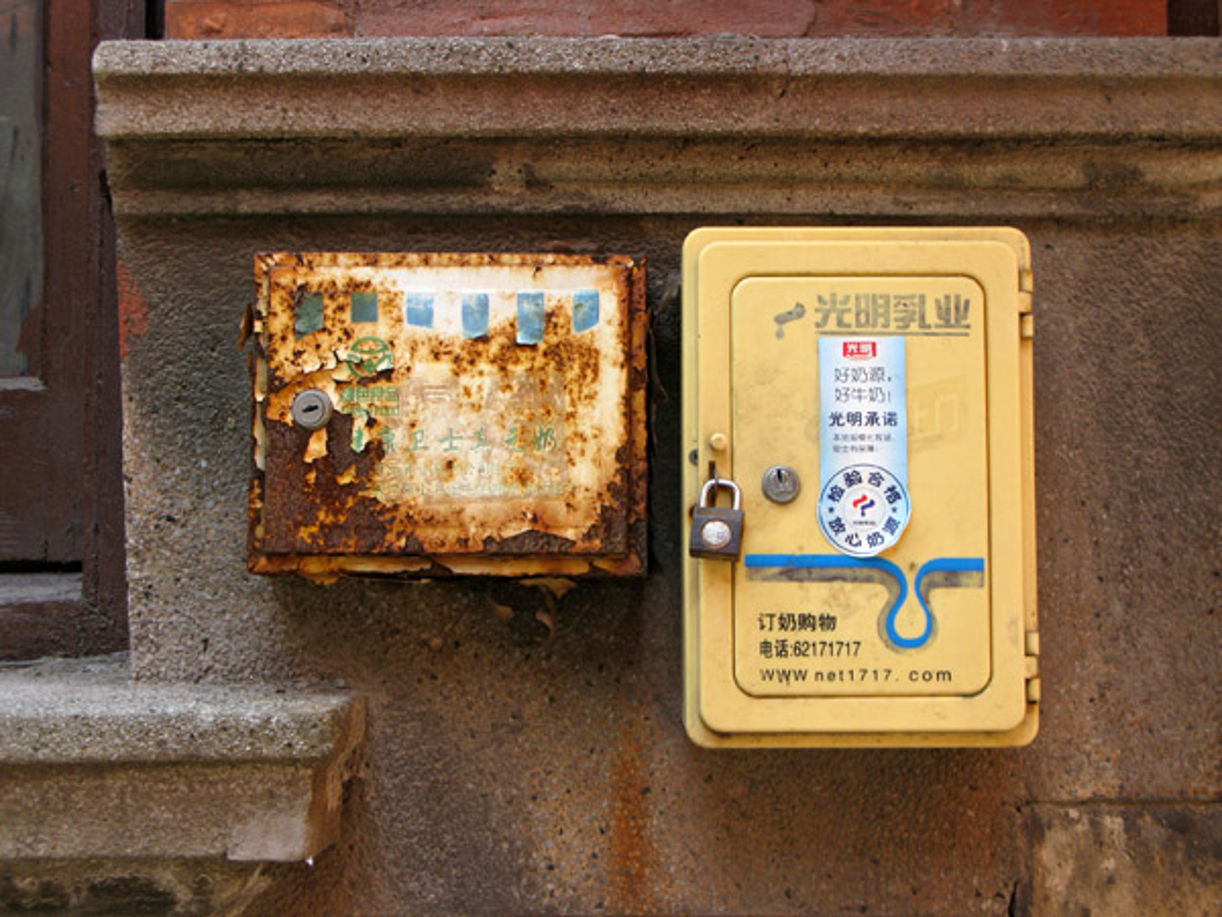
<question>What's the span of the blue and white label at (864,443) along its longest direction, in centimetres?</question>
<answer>12.6</answer>
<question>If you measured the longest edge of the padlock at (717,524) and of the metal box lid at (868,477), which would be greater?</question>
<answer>metal box lid</answer>
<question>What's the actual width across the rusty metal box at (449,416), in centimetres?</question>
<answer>23.3</answer>
